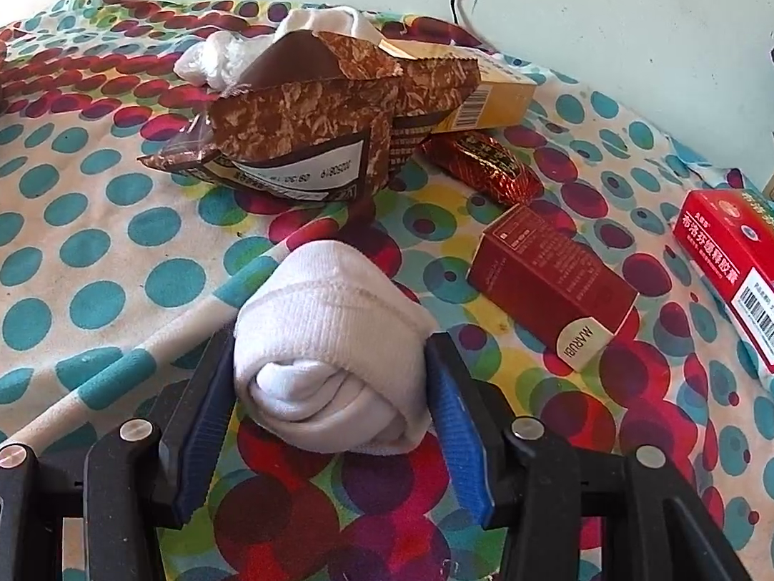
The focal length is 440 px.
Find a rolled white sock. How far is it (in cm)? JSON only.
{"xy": [331, 341], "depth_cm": 9.5}
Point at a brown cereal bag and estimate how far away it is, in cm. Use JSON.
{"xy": [304, 119], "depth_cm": 12.5}
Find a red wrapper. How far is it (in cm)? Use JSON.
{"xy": [489, 166], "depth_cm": 19.9}
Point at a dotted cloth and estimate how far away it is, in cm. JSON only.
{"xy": [45, 247], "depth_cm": 17.3}
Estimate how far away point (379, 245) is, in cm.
18.4
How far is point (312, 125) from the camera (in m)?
0.13
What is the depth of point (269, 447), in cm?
12.3
